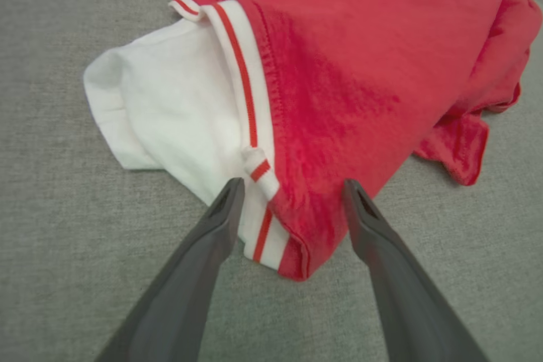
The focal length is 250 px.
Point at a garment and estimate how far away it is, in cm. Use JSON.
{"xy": [287, 93], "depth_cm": 11.9}
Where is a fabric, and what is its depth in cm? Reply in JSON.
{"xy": [77, 224], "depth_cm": 9.9}
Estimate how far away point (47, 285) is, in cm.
9.0
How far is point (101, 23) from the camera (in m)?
0.141
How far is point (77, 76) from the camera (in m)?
0.123
